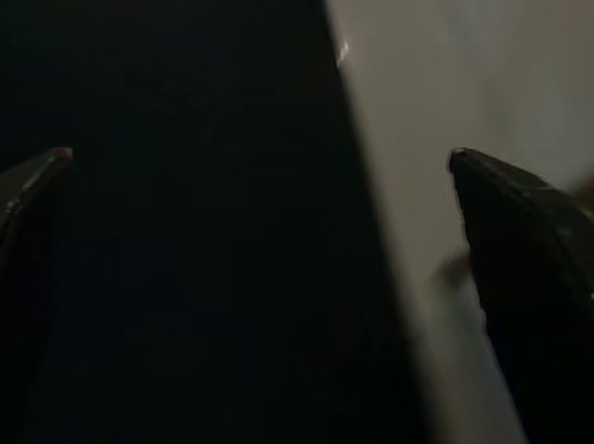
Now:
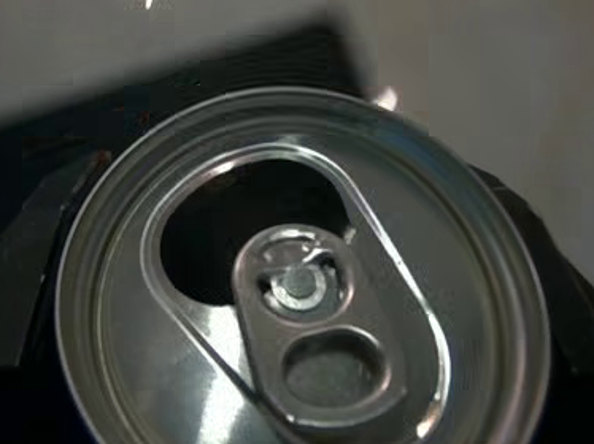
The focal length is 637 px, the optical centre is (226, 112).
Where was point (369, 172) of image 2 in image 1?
moved
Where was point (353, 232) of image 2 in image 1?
moved
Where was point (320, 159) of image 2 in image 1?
moved
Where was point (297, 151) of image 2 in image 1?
moved
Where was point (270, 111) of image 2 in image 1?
moved
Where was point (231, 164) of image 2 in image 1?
moved
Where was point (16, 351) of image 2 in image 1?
on the gripper
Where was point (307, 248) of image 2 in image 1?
moved
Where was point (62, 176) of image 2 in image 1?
on the gripper
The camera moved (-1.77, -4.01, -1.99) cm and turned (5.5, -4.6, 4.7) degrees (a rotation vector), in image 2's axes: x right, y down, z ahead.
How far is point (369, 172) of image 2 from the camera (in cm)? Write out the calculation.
In image 1: it moved, so can't triangulate
Depth by eye: about 7.8 cm
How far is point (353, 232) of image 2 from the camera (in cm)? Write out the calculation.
In image 1: it moved, so can't triangulate
Depth by eye: about 7.4 cm
